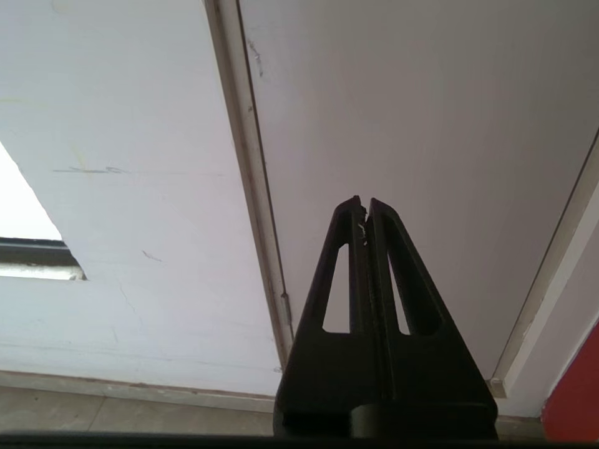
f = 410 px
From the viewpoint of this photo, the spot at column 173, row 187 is 69.1 centimeters away.
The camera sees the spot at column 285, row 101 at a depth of 58.0 centimeters.
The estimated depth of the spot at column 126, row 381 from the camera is 118.6 centimeters.
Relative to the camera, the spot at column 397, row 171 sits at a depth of 60.7 centimeters.
